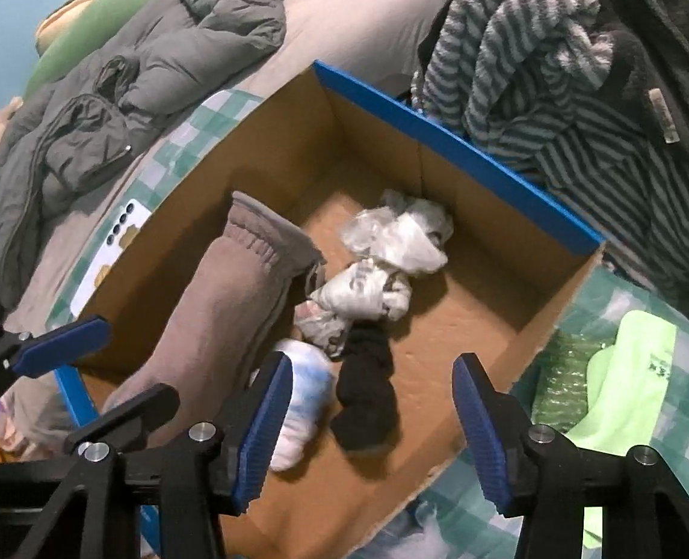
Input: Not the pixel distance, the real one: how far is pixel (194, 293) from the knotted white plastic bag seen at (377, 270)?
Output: around 12.1 cm
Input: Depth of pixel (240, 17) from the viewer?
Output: around 67.7 cm
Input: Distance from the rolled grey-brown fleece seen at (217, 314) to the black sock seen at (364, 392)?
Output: around 10.3 cm
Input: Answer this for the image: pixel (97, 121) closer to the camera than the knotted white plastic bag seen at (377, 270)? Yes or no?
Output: no
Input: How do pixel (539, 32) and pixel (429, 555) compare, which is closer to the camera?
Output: pixel (429, 555)
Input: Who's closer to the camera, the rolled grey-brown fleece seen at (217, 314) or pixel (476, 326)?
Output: the rolled grey-brown fleece seen at (217, 314)
